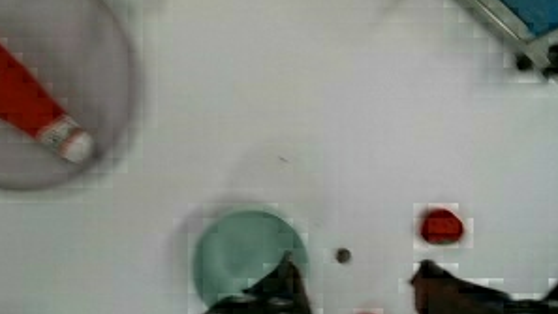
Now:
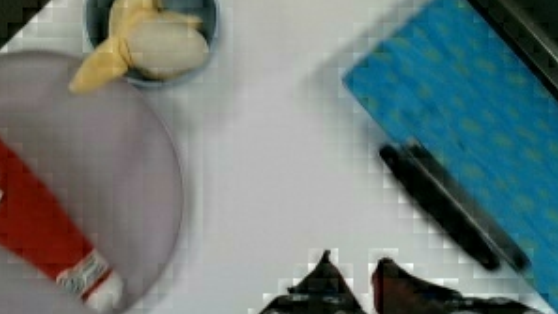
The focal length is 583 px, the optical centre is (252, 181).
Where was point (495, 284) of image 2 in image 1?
out of view
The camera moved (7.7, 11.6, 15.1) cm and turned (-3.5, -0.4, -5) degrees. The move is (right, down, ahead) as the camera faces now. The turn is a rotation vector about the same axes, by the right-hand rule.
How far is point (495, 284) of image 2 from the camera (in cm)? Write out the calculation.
Same point in image 1: out of view, so can't triangulate
Estimated depth ≈ 52.0 cm
